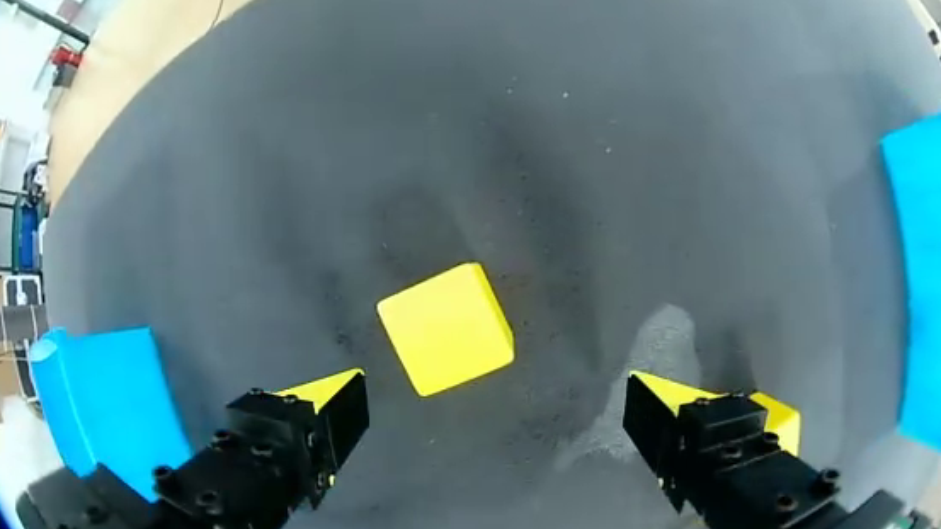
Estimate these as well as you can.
1. Determine whether the yellow cube at column 446, row 324 is wider than 2 cm. (Y/N)
Y
2. Looking at this photo, what's the depth of the yellow cube at column 446, row 324?
Approximately 9.7 cm
